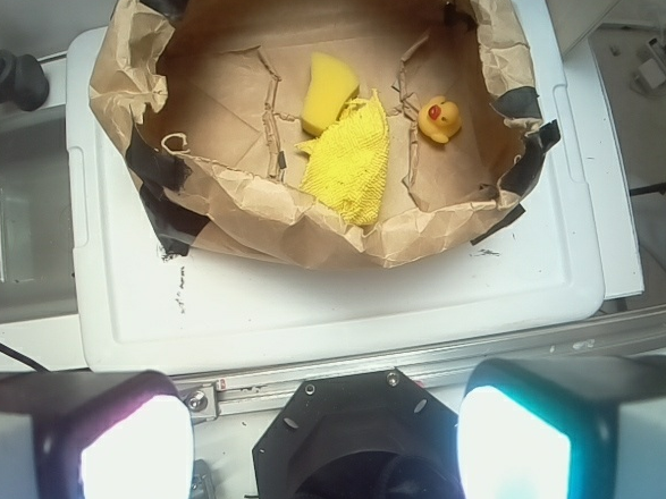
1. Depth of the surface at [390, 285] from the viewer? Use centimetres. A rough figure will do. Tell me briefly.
About 29 cm.
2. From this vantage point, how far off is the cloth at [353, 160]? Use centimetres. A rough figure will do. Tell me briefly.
I'd say 25 cm.
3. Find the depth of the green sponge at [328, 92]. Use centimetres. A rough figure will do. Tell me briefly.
Its depth is about 28 cm.
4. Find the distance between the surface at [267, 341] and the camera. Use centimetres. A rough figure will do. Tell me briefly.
About 28 cm.
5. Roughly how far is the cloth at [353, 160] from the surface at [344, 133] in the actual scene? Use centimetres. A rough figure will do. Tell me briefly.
Roughly 2 cm in a straight line.
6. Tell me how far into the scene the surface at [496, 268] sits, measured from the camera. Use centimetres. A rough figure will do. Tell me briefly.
The depth is 29 cm.
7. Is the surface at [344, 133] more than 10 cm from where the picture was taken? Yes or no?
yes
